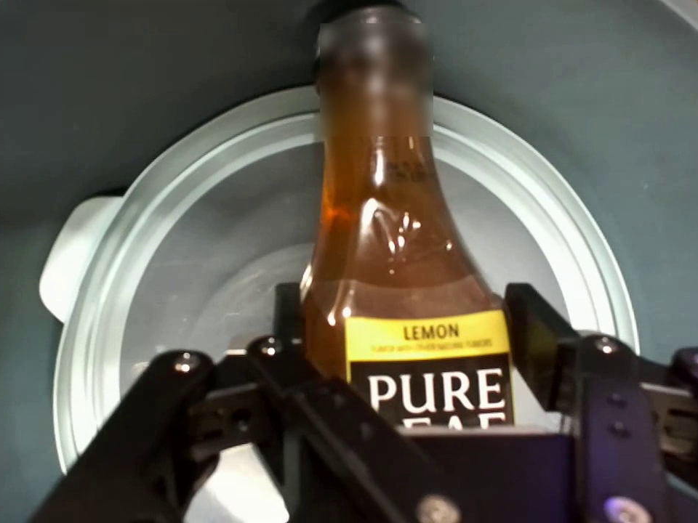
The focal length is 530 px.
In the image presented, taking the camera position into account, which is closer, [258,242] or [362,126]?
[362,126]

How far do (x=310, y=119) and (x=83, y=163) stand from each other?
0.281 ft

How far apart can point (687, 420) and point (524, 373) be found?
0.136ft

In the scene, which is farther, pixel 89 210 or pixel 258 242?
pixel 258 242

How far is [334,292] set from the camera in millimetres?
152

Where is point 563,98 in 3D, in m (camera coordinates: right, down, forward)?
(0.080, -0.061, 0.206)

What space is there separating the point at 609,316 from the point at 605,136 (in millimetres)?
73

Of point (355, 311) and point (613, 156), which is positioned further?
point (613, 156)

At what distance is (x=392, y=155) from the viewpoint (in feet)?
0.546

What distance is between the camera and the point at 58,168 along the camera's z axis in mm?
162

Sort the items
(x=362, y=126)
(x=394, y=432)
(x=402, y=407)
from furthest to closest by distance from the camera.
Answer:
(x=362, y=126)
(x=402, y=407)
(x=394, y=432)

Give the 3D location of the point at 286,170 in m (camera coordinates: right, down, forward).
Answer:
(-0.025, -0.036, 0.210)

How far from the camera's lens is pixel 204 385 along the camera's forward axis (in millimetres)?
107

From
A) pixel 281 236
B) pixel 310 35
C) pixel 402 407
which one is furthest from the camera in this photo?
pixel 281 236

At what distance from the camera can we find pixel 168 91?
175 millimetres

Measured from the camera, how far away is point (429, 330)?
0.149 meters

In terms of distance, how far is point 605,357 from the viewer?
12.4 cm

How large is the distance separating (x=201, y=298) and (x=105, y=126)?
0.236 feet

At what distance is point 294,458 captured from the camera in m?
0.102

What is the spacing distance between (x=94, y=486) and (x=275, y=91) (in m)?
0.161

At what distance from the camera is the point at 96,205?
0.591 ft

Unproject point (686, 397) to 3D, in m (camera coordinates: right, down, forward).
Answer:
(0.071, 0.029, 0.119)

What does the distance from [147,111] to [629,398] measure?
15.8 centimetres
